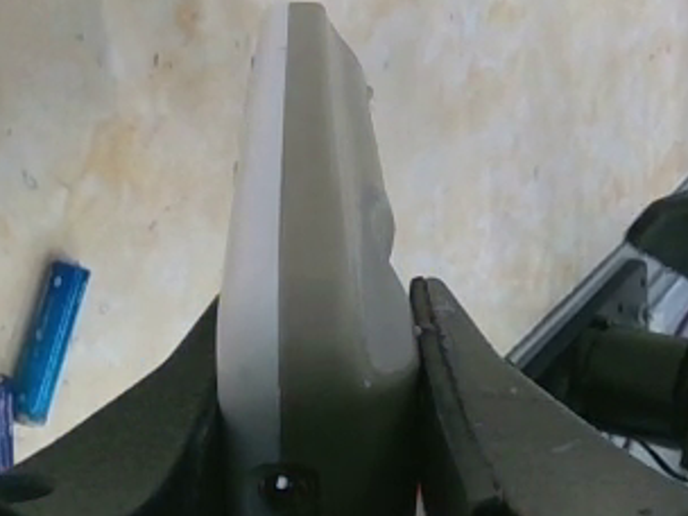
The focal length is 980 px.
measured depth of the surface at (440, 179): 0.427 metres
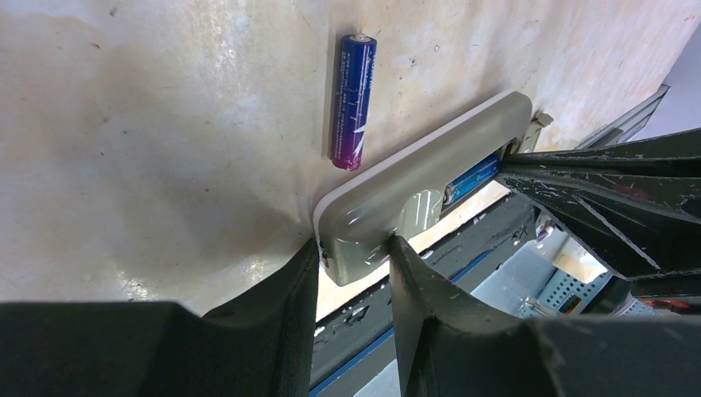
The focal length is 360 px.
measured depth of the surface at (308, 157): 0.122 metres
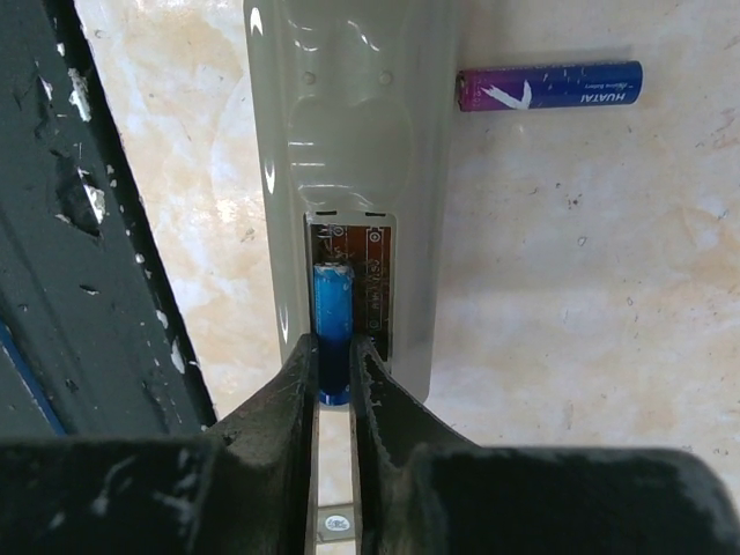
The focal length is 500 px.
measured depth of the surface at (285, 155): 0.122 metres
